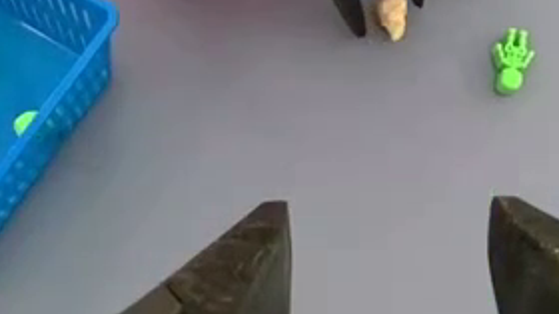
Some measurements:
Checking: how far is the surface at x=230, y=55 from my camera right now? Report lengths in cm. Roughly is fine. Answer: 33 centimeters
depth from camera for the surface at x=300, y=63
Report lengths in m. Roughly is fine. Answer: 0.33 meters
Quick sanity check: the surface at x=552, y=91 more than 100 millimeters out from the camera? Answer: yes
